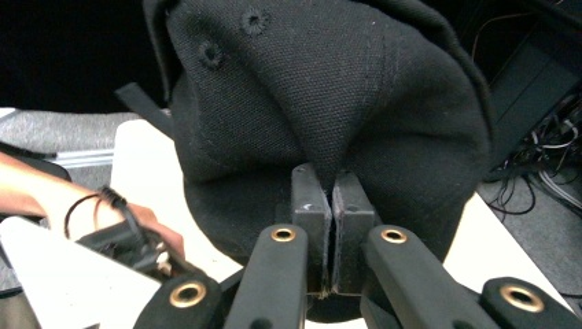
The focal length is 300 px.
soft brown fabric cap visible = No.
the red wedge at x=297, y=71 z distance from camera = No red wedge in this image.
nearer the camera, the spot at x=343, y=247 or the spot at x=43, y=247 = The spot at x=343, y=247.
